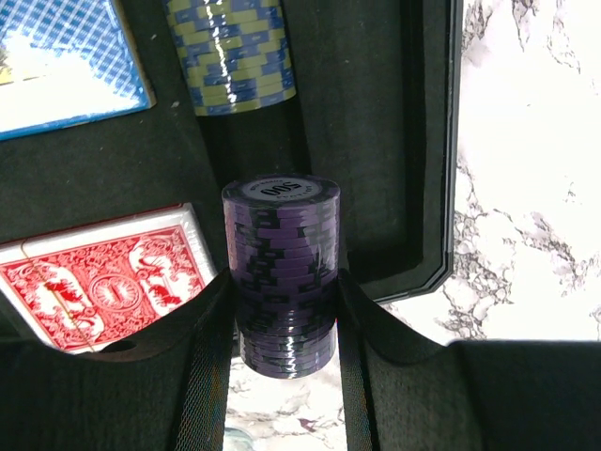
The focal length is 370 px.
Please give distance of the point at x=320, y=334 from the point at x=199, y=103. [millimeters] About 93 mm
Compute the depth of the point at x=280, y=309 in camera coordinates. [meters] About 0.122 m
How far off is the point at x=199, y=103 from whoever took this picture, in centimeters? About 13.1 cm
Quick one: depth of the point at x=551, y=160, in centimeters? About 23.8 cm
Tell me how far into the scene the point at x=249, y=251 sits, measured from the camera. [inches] About 4.6 in
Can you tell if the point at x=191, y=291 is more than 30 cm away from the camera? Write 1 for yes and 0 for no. 0
